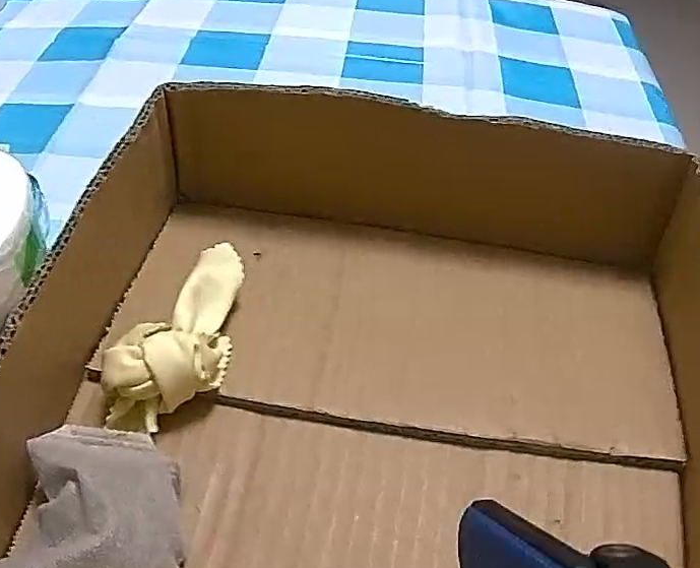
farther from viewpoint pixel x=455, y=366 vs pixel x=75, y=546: pixel x=455, y=366
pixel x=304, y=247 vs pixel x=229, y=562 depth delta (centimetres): 11.1
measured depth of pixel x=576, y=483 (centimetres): 27.4
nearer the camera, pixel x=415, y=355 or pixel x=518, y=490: pixel x=518, y=490
